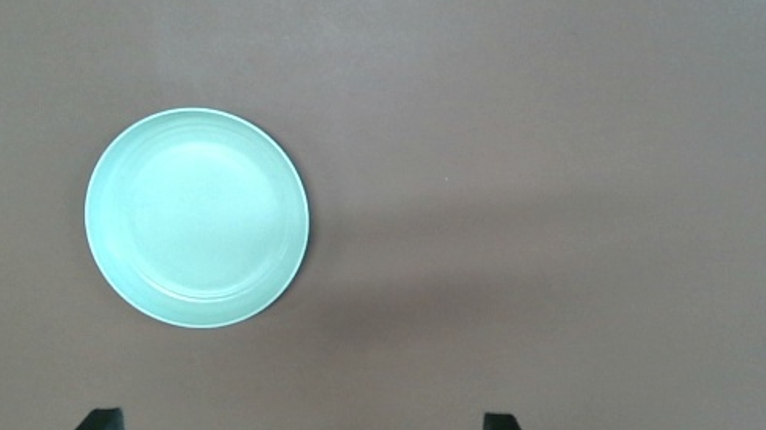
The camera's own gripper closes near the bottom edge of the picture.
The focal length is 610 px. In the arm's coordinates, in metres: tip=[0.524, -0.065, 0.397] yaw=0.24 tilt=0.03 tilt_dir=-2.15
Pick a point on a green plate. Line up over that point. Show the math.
Green plate: pixel (196, 218)
Where the gripper would land: (342, 211)
Gap right in the picture ≈ -0.133 m
Gap up in the picture ≈ -0.005 m
Picture right, in the arm's axes = (cos(yaw), sin(yaw)) = (cos(0.24), sin(0.24)) = (0.971, 0.238)
Picture up, in the arm's axes = (-sin(yaw), cos(yaw)) = (-0.238, 0.971)
Move = gap right × picture right + gap up × picture up = -0.133 × (0.971, 0.238) + (-0.005) × (-0.238, 0.971) = (-0.128, -0.037) m
Goal = tip + move = (0.524, -0.065) + (-0.128, -0.037) = (0.396, -0.102) m
Length of the move = √((-0.128)² + (-0.037)²) = 0.133 m
Lined up to begin with (within 0.02 m)? 0.133 ≥ 0.02, so no
